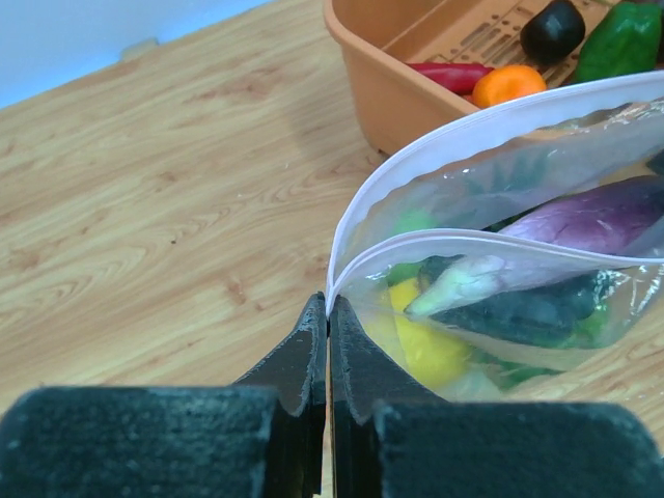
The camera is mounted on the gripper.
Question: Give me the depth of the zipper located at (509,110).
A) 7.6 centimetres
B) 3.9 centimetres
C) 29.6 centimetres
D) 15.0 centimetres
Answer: D)

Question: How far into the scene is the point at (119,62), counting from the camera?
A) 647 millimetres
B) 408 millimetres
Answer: A)

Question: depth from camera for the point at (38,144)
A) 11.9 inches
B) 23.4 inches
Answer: B)

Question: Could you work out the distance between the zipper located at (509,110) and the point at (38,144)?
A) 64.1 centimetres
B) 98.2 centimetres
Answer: A)

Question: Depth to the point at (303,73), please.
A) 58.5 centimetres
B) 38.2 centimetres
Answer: A)

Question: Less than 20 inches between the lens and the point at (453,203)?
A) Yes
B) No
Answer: A)

